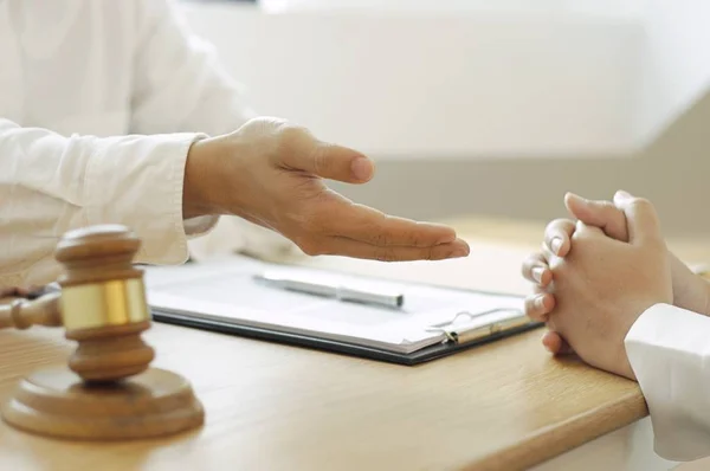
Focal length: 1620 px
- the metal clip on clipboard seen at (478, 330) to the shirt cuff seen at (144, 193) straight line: 23.0 cm
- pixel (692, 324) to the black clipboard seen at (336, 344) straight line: 22.1 cm
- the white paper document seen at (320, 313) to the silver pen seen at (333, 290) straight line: 5.8 cm
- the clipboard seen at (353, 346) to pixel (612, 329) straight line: 16.3 cm
